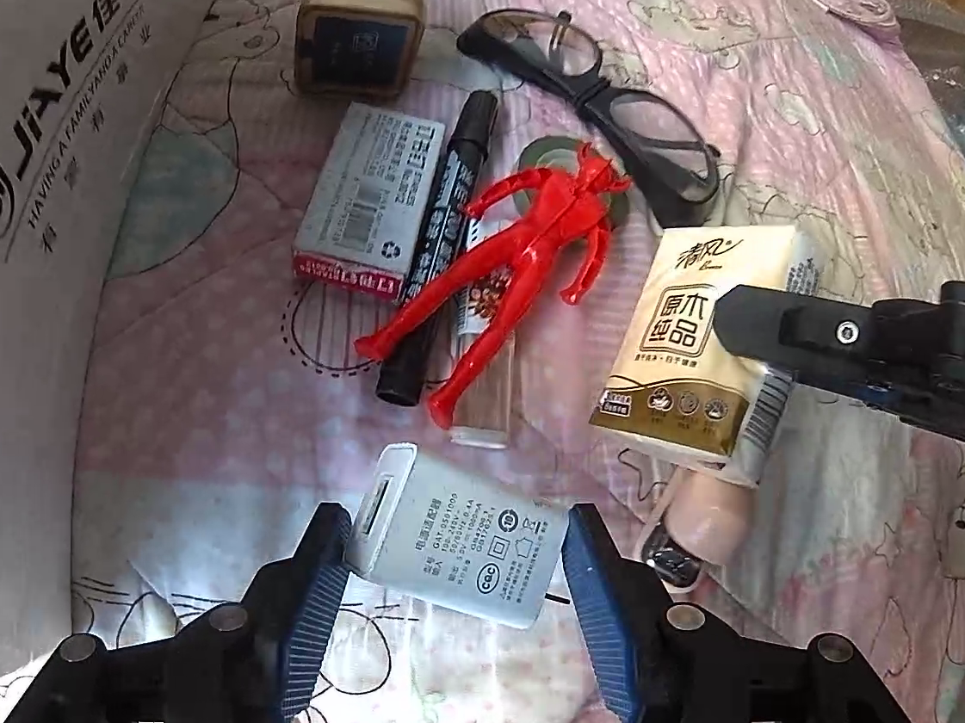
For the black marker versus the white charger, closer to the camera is the white charger.
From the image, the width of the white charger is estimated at 2.9 centimetres.
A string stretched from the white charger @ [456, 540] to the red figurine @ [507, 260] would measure 9.8 centimetres.
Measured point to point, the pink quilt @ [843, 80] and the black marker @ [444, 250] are 48.6 centimetres apart.
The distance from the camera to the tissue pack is 13.4 centimetres.
